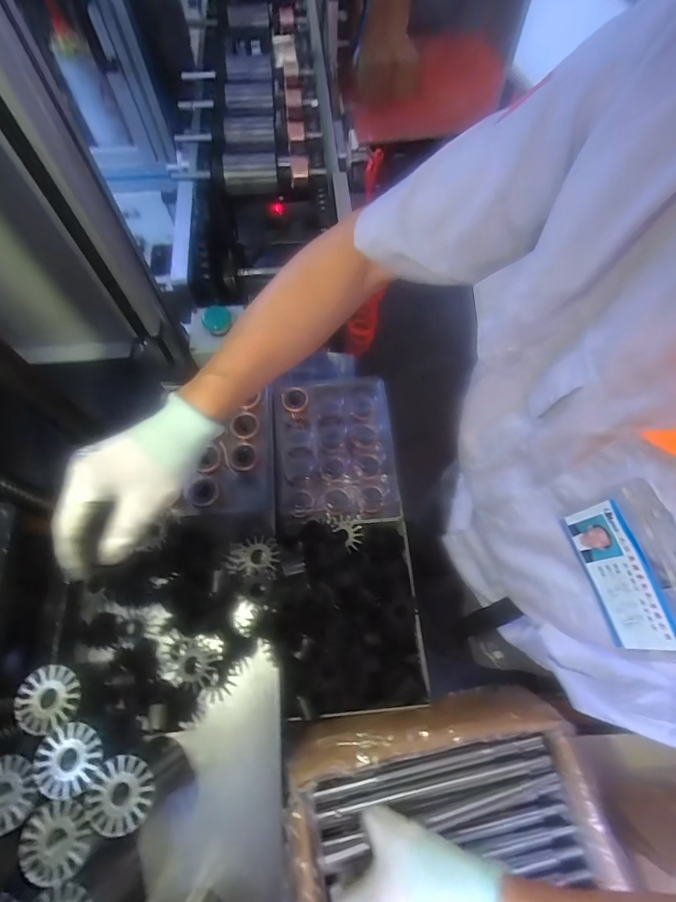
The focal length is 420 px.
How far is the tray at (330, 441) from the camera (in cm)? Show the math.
Endpoints: (341, 378), (341, 518)
Physical span ≈ 18.7 cm
Span in pixels = 518 − 378 = 140 px
Depth = focal length × physical span / span in pixels = 420 × 18.7 / 140 = 56.1 cm
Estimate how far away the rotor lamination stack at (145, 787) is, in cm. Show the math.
Endpoints: (90, 825), (179, 744)
Physical span ≈ 10.8 cm
Span in pixels = √((179 − 90)² + (825 − 744)²) = 120 px
Depth = focal length × physical span / span in pixels = 420 × 10.8 / 120 = 37.8 cm
